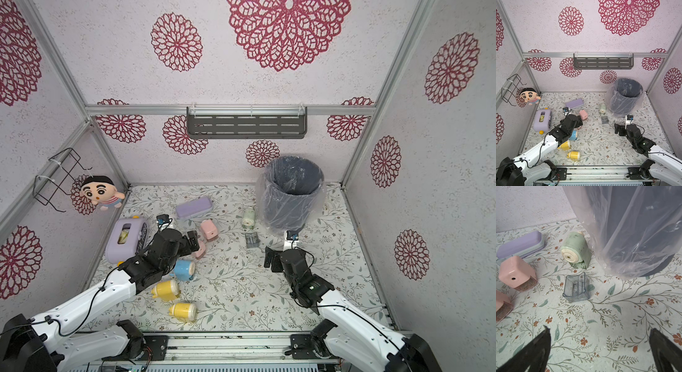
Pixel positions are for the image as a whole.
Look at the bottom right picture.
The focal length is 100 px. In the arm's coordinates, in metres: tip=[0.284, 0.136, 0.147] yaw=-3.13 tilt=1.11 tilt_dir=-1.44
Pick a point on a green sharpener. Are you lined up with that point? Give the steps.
Green sharpener: pixel (576, 250)
Spot straight below the gripper: (618, 348)
Error right in the picture: about -0.076 m
Error up in the picture: about 0.186 m
Picture right, in the arm's axes = (cos(yaw), sin(yaw)) = (cos(-3.13), sin(-3.13)) = (-1.000, -0.012)
Picture up, in the arm's axes = (-sin(yaw), cos(yaw)) = (0.012, -1.000)
Move = error right * picture right + error up * picture up = -0.076 * (-1.000, -0.012) + 0.186 * (0.012, -1.000) = (0.078, -0.185) m
Goal = tip + move = (0.284, 0.136) + (0.078, -0.185) = (0.362, -0.049) m
Length of the move = sqrt(0.078^2 + (-0.185)^2) = 0.201 m
Lined up (within 0.02 m)? 0.201 >= 0.02, so no
